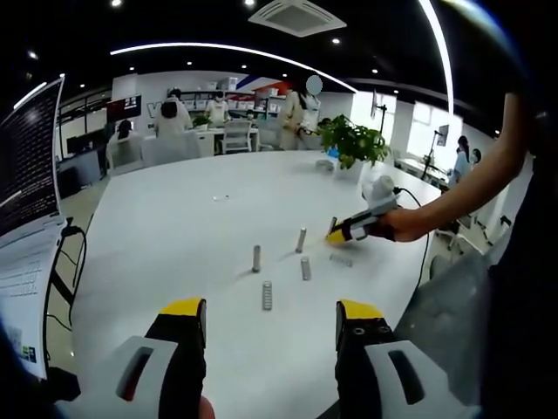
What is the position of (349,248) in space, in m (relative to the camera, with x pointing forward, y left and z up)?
(0.417, -0.181, -0.075)

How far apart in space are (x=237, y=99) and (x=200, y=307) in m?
6.01

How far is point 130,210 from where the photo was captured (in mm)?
462

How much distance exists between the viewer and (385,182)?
12.32 inches

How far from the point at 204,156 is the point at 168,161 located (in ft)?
5.90

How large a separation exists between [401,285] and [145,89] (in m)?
6.05

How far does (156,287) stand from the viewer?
0.26m

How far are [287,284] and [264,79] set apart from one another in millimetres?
6486

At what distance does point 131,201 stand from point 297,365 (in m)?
0.69

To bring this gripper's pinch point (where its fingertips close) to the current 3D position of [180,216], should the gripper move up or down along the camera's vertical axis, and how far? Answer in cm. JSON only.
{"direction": "up", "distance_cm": 6.2}

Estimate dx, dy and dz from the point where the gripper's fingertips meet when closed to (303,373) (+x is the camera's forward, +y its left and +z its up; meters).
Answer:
(0.060, -0.035, -0.146)

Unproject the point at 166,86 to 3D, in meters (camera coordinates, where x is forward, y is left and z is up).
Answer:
(3.531, 3.003, 3.642)

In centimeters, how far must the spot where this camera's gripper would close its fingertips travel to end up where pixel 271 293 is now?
19.2

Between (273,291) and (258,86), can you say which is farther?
(258,86)

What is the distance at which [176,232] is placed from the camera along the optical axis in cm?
40.6

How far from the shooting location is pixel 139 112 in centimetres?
196.8

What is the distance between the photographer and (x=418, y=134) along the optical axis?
3691 mm

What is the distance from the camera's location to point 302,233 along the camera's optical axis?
1.211ft

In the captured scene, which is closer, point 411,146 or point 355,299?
point 355,299

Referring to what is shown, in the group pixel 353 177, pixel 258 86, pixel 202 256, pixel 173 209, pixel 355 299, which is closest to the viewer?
pixel 355 299

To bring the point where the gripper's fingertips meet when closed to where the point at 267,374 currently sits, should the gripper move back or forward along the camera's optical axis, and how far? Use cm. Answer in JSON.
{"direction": "forward", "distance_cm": 5.8}

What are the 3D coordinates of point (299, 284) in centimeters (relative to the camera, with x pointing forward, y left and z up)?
(31.7, -4.5, -12.1)

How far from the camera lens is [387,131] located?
14.574 feet

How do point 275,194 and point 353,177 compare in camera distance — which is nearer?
point 275,194

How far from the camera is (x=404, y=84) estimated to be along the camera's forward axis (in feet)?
9.71

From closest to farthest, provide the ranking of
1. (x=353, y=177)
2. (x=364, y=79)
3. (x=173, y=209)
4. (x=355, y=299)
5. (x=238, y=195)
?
(x=355, y=299) → (x=173, y=209) → (x=238, y=195) → (x=353, y=177) → (x=364, y=79)

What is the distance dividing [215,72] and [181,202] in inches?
224.43
